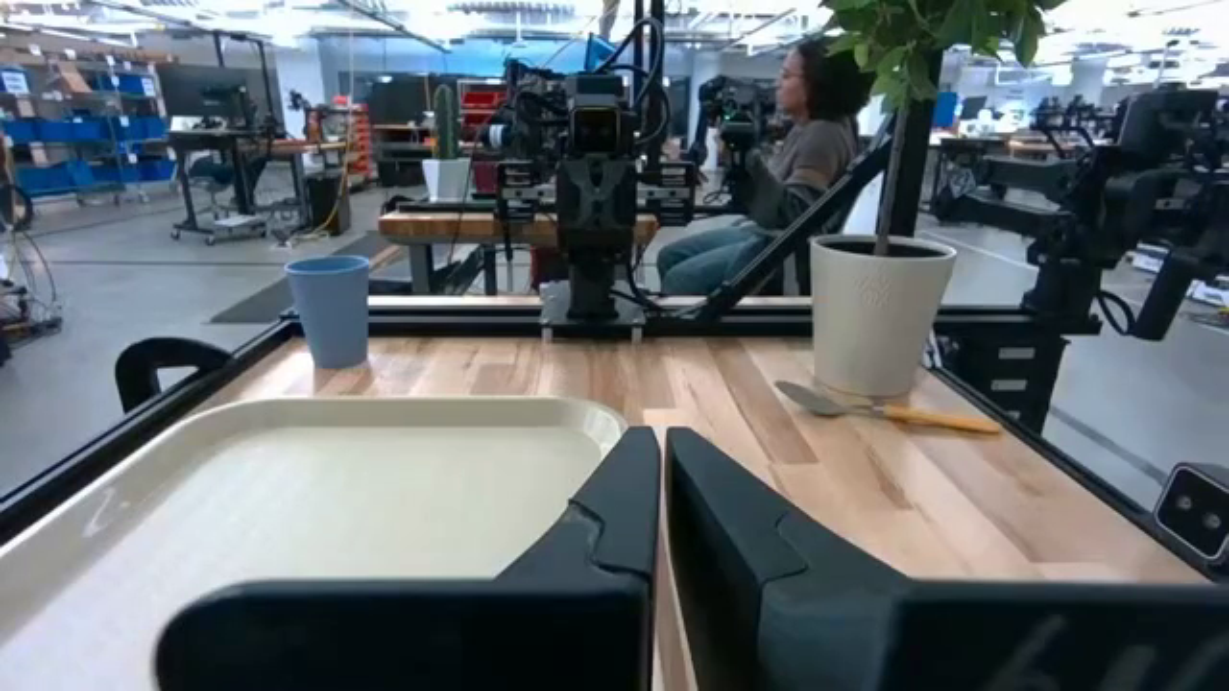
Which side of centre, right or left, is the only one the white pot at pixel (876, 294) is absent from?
left
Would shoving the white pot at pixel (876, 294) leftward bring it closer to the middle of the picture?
yes
